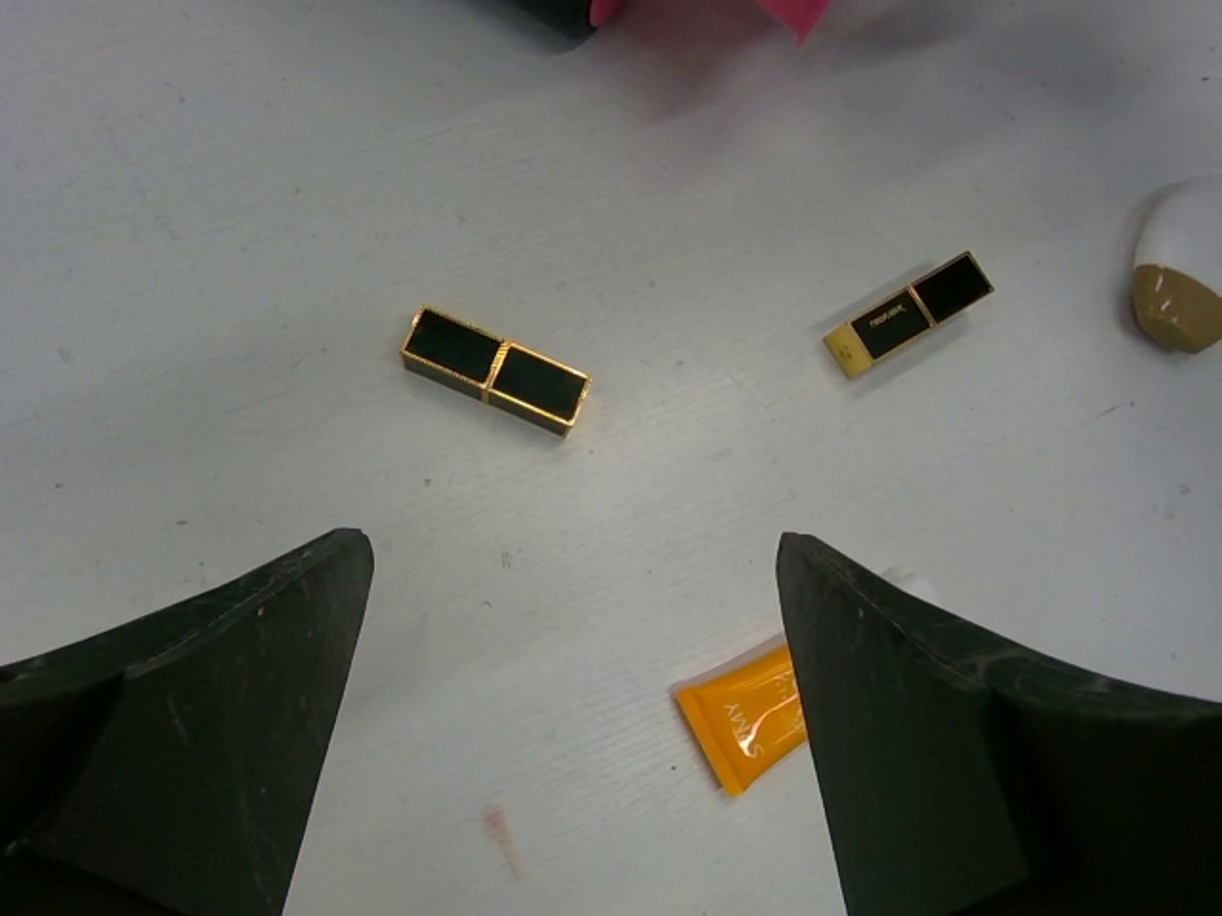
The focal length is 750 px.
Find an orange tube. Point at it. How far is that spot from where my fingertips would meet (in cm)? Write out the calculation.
Where the fingertips would meet: at (569, 550), depth ≈ 14.9 cm
Orange tube: at (745, 714), depth ≈ 29.6 cm
Ahead = object depth − fingertip depth = 29.6 − 14.9 = 14.7 cm
Right of the fingertips ≈ 6.4 cm
Down from the fingertips ≈ 8.2 cm
Distance = √(ahead² + right² + down²) = √(14.7² + 6.4² + 8.2²) = 18.0 cm
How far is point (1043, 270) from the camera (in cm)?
37.1
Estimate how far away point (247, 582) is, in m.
0.112
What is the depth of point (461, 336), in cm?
29.7
